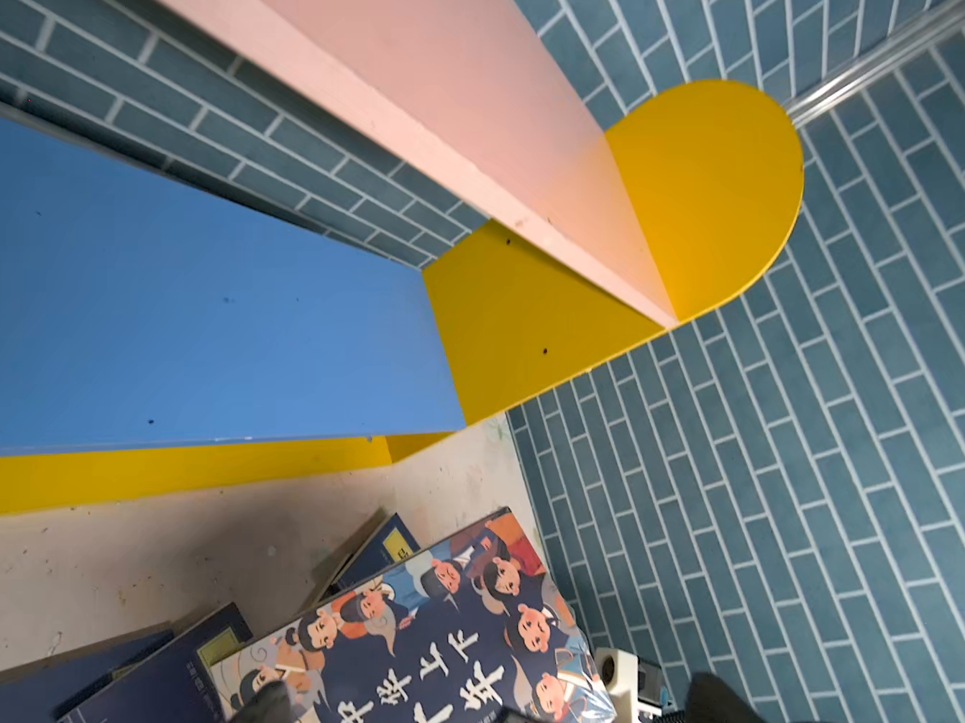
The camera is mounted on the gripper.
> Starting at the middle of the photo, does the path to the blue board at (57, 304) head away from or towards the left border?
towards
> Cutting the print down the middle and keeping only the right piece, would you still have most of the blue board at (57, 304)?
no
